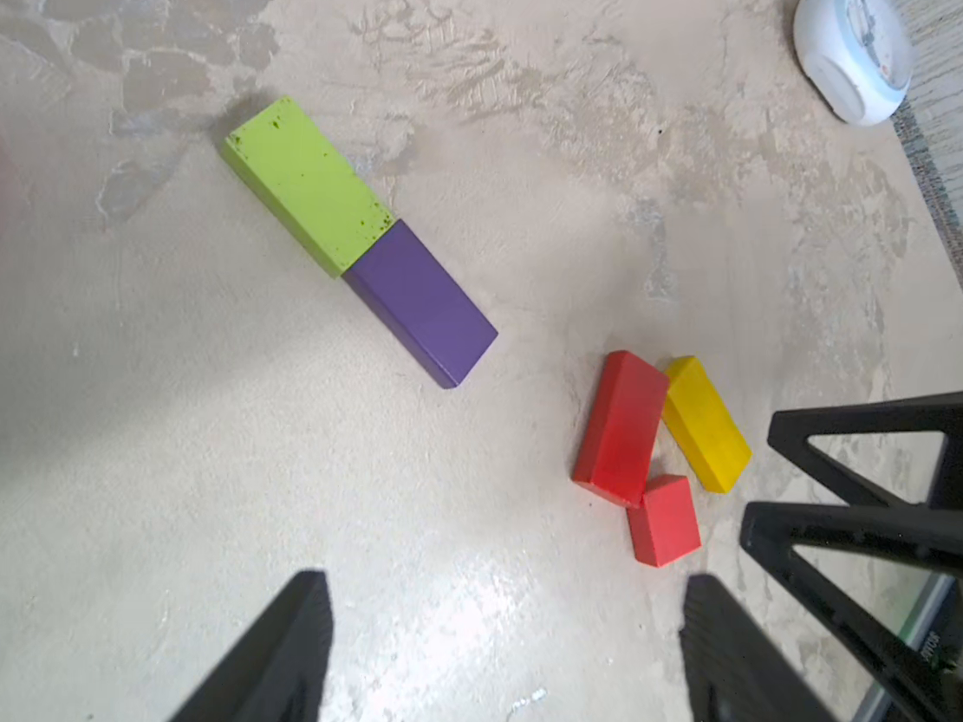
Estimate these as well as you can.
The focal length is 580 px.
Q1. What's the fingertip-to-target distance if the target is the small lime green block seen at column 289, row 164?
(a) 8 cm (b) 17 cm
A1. (b)

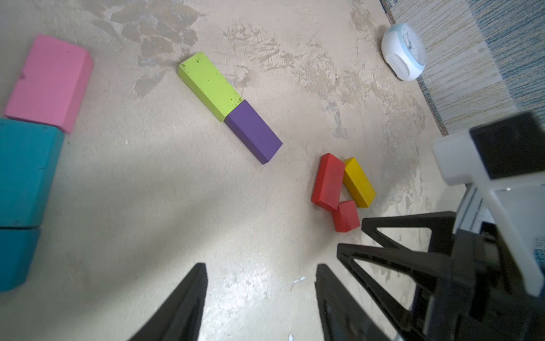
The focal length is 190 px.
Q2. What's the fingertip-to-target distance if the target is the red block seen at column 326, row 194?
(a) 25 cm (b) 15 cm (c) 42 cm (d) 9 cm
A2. (b)

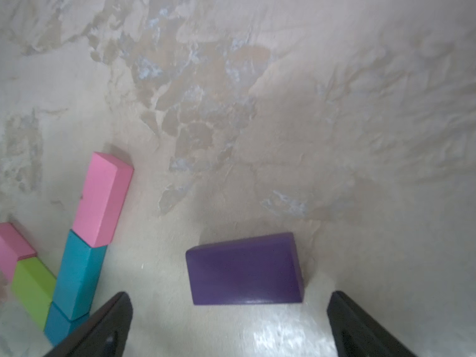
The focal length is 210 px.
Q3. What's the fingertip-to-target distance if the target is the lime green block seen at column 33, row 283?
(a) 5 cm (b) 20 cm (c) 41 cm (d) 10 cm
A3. (b)

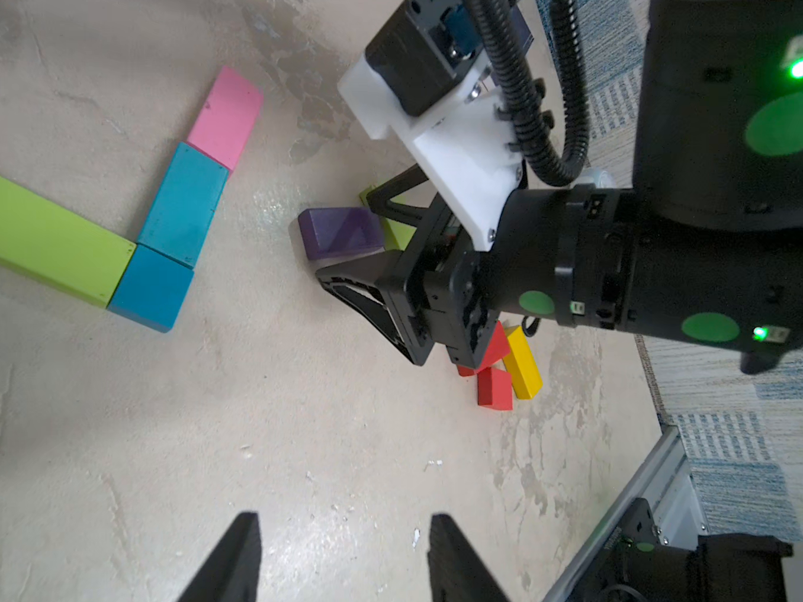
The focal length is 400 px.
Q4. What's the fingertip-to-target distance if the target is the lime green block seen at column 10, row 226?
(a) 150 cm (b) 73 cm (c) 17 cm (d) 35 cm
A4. (c)

